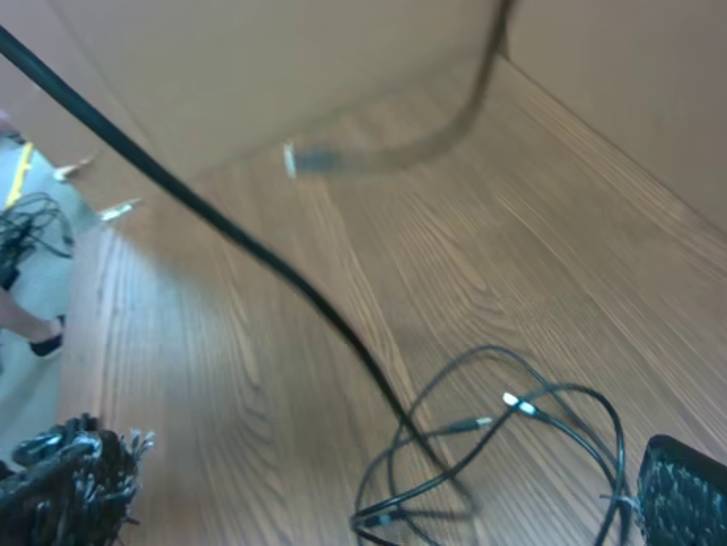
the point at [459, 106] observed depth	83 cm
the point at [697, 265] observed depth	53 cm
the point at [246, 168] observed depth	88 cm
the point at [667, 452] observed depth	8 cm
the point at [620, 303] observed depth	53 cm
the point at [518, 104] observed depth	79 cm
